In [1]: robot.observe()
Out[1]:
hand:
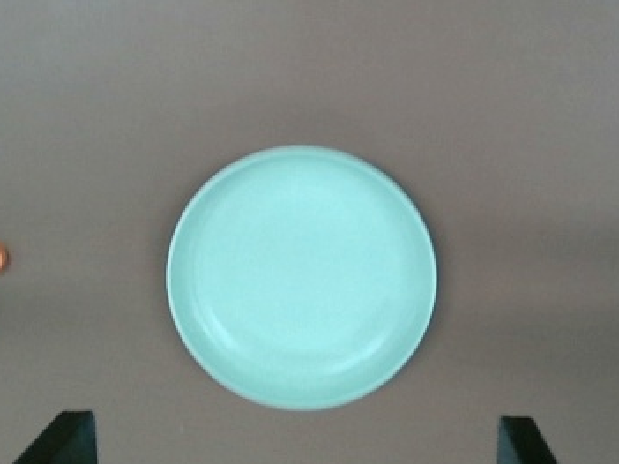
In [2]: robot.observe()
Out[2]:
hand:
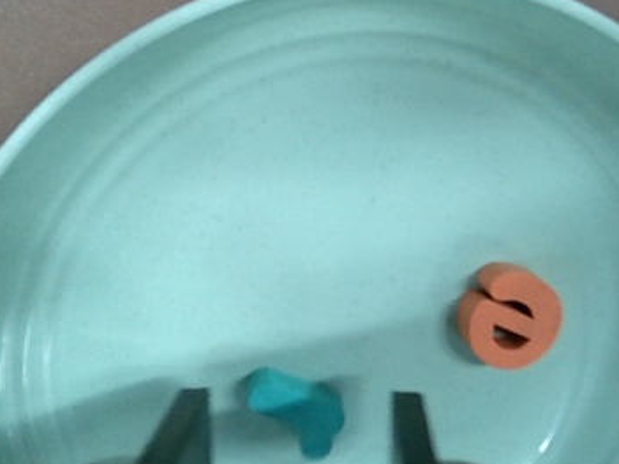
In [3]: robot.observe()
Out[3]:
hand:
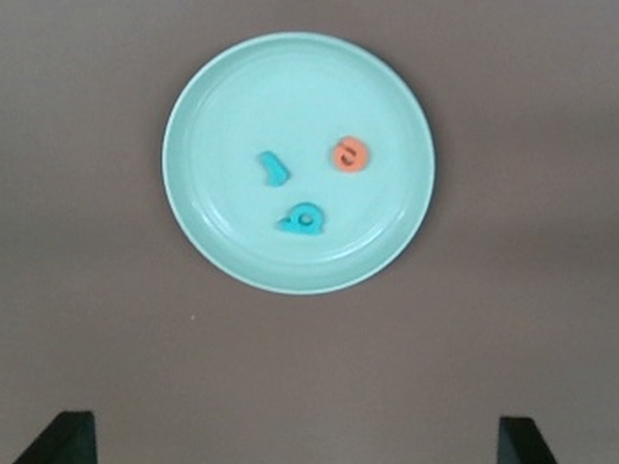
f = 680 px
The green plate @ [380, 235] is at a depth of 20.7 inches.
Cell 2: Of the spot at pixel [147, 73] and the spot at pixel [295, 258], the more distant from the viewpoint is the spot at pixel [295, 258].
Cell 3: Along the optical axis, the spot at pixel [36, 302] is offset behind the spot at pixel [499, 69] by 4.3 inches.
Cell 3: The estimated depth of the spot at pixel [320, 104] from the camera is 19.7 inches.
